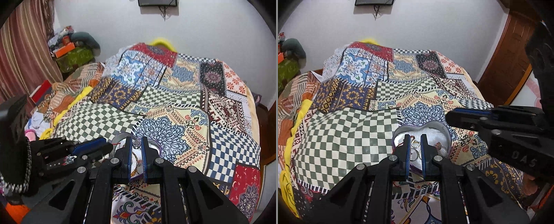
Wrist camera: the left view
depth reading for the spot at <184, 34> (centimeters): 80.9
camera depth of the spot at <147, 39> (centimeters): 101.4
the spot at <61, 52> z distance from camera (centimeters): 93.9
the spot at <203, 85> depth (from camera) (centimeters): 34.1
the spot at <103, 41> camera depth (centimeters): 118.8
